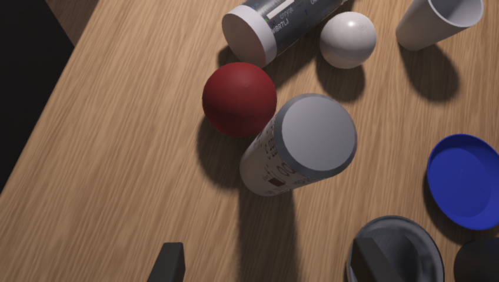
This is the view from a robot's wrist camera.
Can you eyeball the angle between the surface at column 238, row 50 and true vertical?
0 degrees
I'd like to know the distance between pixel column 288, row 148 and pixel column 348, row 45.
17.8 cm
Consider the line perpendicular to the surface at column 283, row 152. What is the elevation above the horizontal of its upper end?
45 degrees
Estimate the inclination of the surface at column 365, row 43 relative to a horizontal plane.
37 degrees
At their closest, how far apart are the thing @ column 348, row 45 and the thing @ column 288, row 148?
10.2 cm
